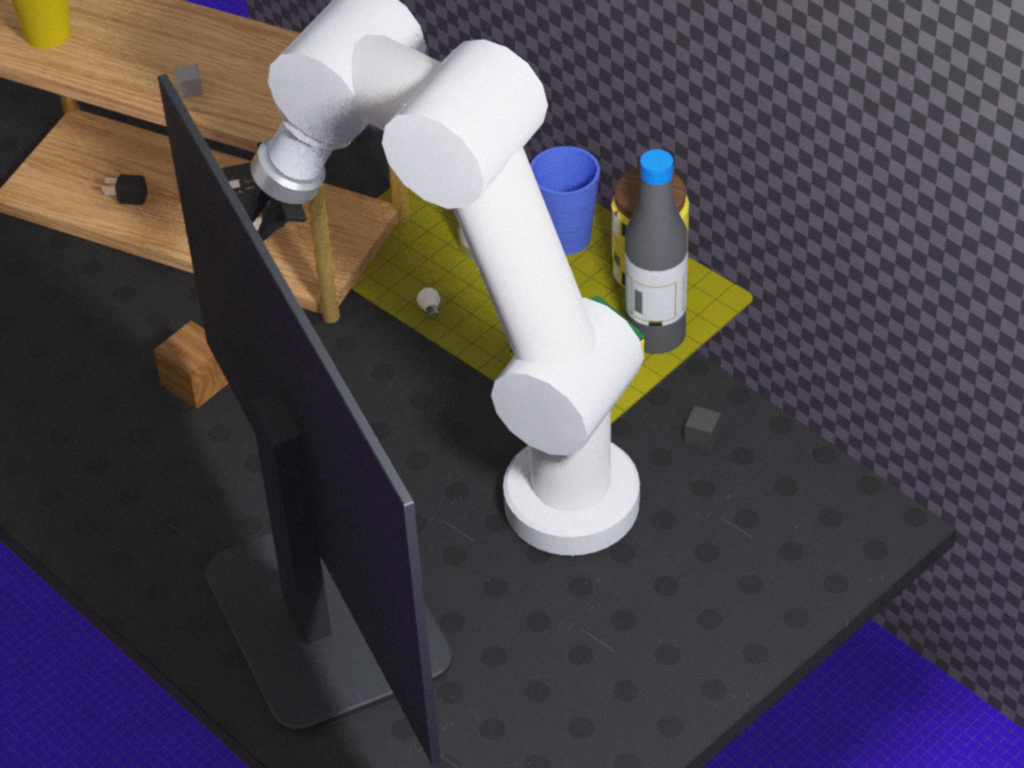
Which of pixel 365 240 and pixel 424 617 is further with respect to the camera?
pixel 365 240

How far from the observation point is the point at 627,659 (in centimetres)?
223.1

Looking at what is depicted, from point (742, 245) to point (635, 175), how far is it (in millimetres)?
512

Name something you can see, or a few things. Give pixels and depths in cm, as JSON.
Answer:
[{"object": "cup", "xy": [568, 193], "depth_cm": 250.4}, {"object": "plug", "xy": [127, 189], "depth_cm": 261.3}]

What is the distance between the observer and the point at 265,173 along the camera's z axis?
2.24 m

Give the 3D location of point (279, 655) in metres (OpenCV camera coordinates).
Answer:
(-0.208, 0.242, 2.236)

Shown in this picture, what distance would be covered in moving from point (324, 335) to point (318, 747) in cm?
49.8

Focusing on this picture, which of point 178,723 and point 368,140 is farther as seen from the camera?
point 178,723

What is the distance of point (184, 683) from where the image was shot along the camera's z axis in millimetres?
2232

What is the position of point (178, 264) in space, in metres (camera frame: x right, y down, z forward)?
(-0.344, -0.123, 2.584)

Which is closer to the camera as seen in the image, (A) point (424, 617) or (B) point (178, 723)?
(A) point (424, 617)

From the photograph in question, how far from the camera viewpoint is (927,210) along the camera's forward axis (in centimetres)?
268.1

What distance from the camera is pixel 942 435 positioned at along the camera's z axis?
2.89 metres

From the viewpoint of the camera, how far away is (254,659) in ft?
7.33

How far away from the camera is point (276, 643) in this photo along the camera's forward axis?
88.40 inches

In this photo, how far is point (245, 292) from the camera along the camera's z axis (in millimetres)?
2077

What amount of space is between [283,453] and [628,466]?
409 mm

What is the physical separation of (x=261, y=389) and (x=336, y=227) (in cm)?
46.7
